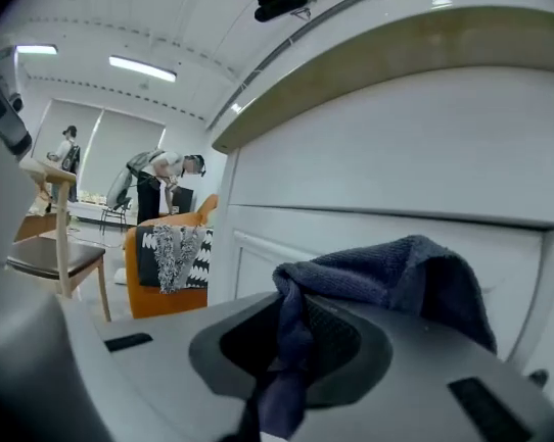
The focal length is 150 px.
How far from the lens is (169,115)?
105.35 inches

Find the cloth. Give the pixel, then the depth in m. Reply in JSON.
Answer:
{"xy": [378, 273], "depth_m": 0.084}

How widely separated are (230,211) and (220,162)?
7.142 ft

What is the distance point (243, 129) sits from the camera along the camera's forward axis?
18.0cm

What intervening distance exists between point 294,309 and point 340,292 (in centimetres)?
3.3

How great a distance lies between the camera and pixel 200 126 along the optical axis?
3108mm

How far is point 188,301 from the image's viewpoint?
1.639 ft

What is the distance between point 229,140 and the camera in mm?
209

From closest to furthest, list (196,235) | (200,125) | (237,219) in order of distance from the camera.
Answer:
(237,219) → (196,235) → (200,125)

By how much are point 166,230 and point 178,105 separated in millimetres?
3710

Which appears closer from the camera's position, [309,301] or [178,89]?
[309,301]

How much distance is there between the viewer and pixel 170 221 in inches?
37.27

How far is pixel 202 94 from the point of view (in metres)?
2.29

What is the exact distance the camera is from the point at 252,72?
1.70m

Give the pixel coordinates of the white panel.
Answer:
(399, 177)

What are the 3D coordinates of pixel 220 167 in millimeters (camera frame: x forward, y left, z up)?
(2056, 802, 731)

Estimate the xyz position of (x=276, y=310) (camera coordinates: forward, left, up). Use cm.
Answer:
(9.5, 0.1, -5.9)

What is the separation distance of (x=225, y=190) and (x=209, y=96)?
334.7 cm

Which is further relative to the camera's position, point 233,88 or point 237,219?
point 233,88
